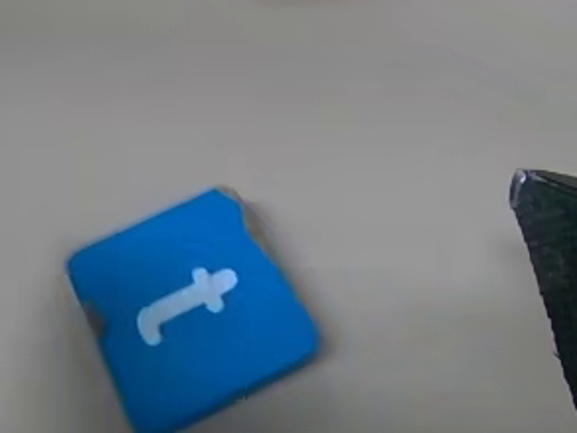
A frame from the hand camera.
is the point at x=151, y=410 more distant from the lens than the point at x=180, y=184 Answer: No
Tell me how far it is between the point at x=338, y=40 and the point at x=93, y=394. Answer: Best guess: 3.0 inches.
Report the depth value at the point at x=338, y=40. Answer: Maybe 5.8 inches.
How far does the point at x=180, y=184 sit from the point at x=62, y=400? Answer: Approximately 1.6 inches.
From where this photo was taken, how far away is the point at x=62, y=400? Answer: Close to 4.7 inches.
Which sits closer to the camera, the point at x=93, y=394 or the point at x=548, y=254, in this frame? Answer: Pretty sure it's the point at x=548, y=254.
